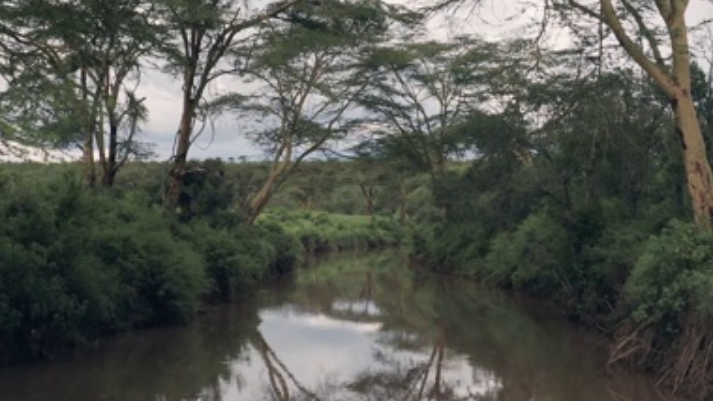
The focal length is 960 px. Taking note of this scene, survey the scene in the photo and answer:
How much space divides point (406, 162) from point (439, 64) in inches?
172

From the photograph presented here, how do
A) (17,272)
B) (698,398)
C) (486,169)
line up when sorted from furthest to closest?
(486,169) > (17,272) > (698,398)

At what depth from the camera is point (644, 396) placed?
1046 cm

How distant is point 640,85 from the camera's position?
1682 centimetres

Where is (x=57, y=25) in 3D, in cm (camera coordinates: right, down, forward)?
(-322, -189, 1039)

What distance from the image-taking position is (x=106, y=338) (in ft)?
48.5

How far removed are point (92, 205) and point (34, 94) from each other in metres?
7.09

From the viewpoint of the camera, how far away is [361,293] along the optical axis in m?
25.5

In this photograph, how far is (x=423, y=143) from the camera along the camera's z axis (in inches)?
1300

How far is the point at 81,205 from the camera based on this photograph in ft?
47.7

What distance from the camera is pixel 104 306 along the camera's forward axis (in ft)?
44.2

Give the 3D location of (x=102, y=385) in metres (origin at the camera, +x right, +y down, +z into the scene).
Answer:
(-2.96, 2.15, 11.21)

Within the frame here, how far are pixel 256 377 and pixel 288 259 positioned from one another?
746 inches

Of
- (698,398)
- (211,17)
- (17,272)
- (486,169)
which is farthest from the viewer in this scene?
(486,169)

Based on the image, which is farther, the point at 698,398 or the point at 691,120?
the point at 691,120

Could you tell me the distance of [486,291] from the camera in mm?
25274

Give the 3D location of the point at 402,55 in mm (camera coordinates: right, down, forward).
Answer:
(1337, -4217, 27733)

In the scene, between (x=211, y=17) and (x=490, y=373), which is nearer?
(x=490, y=373)

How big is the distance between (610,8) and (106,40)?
642 centimetres

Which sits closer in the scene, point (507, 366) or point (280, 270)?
point (507, 366)

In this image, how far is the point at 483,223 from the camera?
27.3 m

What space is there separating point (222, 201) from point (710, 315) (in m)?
15.9

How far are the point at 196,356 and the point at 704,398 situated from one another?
7066 millimetres
